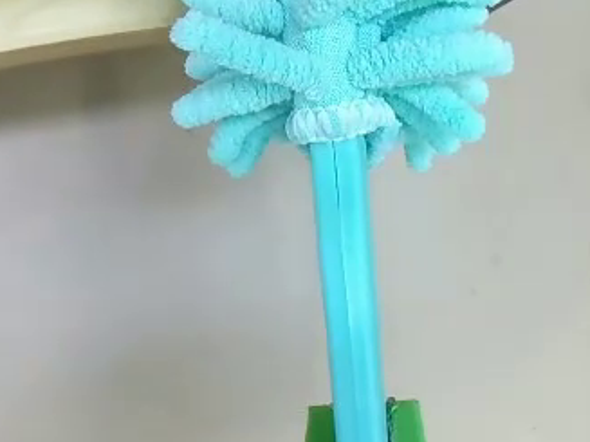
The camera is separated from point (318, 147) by 0.112 meters.
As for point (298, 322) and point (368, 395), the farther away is point (298, 322).
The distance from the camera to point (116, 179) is 0.325 meters.
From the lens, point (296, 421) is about 0.347 meters away.
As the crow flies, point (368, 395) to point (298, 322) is 0.238 meters.
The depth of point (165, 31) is 0.179 meters.
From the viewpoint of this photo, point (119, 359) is 0.321 meters away.
